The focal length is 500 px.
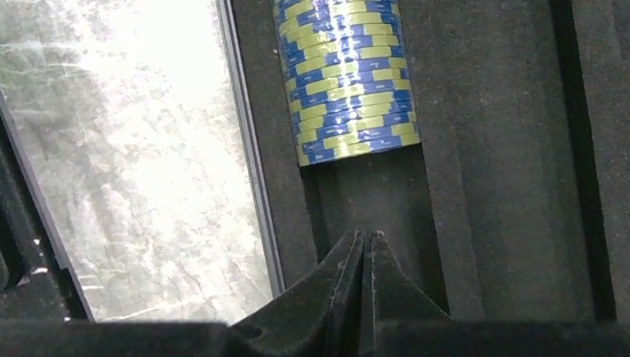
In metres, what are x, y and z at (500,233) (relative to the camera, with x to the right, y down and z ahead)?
(0.067, 0.020, 0.171)

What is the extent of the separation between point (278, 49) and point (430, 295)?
0.328ft

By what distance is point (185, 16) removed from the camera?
0.22 meters

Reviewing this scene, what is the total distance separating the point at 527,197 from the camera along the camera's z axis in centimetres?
16.8

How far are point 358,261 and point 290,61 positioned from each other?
6.6cm

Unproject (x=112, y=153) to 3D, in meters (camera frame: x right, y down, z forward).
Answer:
(-0.088, -0.011, 0.233)

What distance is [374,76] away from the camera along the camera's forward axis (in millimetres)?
142

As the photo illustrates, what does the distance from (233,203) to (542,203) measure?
129 mm

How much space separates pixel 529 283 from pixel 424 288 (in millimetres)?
38

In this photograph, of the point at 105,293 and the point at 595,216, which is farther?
the point at 105,293

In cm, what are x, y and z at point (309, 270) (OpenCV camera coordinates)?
(-0.1, 3.0, 16.6)

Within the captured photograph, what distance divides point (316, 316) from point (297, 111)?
8.0cm

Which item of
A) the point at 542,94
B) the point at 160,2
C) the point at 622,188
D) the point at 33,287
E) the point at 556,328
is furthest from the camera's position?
the point at 33,287

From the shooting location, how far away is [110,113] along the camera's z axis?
0.23m

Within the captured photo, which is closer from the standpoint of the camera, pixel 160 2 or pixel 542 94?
pixel 542 94

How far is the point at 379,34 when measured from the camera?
14.2 centimetres

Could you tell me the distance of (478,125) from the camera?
6.67 inches

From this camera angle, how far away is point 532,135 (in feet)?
0.54

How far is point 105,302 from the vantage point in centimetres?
24.0

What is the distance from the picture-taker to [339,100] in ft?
0.47

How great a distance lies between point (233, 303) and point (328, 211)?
0.243 feet

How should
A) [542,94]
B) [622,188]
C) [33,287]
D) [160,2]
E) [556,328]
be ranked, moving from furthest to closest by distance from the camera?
1. [33,287]
2. [160,2]
3. [542,94]
4. [622,188]
5. [556,328]

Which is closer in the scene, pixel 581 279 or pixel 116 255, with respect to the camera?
pixel 581 279
